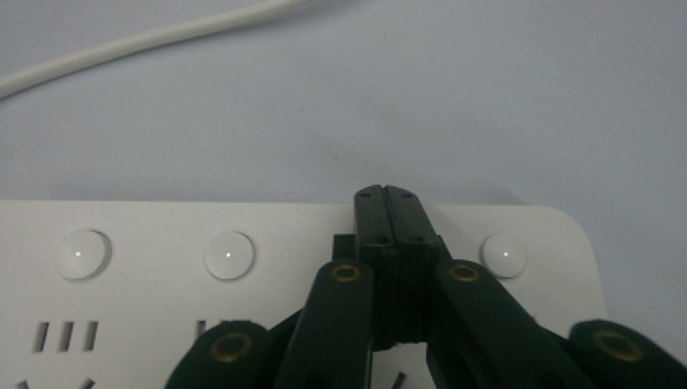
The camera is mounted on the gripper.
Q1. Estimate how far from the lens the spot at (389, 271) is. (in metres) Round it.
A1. Its depth is about 0.07 metres.

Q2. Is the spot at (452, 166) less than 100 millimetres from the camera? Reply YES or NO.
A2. NO

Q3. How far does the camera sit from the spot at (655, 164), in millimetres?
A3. Roughly 163 millimetres from the viewpoint.

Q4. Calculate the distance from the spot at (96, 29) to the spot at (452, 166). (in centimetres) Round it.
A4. 18 centimetres or so.

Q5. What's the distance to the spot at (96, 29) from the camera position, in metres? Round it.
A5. About 0.16 metres.

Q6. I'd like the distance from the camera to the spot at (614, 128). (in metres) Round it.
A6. About 0.17 metres from the camera.

